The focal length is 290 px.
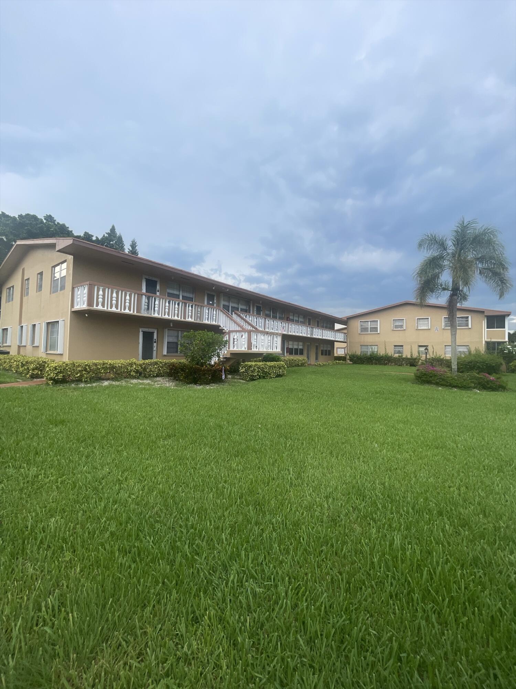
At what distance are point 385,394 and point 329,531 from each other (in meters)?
9.52

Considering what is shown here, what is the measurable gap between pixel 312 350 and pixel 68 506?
2911cm

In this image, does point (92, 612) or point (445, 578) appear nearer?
point (92, 612)

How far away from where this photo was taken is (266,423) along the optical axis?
5.84 metres

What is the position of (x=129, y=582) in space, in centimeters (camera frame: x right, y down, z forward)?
(-78, 145, 178)

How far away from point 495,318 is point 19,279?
4216cm

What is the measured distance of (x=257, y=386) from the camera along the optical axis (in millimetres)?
11867

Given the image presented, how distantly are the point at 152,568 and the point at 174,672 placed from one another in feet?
2.29

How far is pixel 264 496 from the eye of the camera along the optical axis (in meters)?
2.88

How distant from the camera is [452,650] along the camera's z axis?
54.6 inches

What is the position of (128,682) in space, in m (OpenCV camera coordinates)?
(-0.56, 1.46, 1.25)

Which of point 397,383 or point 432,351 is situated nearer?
point 397,383

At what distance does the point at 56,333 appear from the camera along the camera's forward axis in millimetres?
14008

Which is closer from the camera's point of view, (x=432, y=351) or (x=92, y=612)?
(x=92, y=612)

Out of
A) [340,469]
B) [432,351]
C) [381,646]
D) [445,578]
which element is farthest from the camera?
[432,351]

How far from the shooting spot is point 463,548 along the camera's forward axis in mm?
2129

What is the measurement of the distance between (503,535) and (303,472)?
1.83 metres

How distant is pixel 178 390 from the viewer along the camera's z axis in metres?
10.0

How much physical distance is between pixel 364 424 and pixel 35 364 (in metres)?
13.7

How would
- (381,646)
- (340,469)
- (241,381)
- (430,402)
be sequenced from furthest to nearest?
(241,381)
(430,402)
(340,469)
(381,646)

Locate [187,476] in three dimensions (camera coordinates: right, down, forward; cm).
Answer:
(-79, 150, 329)

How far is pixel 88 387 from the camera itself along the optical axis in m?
10.1

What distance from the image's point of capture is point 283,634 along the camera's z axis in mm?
1465
